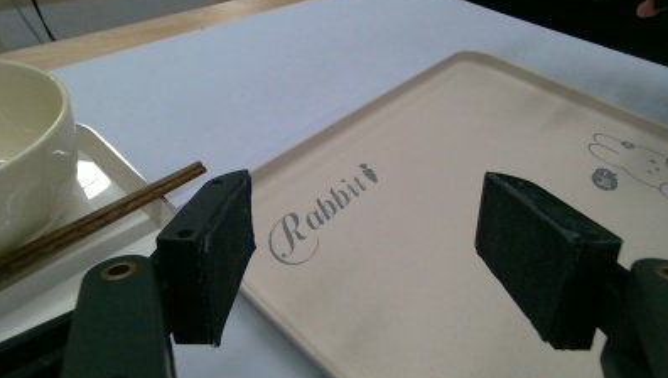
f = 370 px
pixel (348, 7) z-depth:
49.9 cm
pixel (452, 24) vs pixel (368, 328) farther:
pixel (452, 24)
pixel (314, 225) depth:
22.2 cm
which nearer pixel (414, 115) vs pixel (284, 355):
pixel (284, 355)
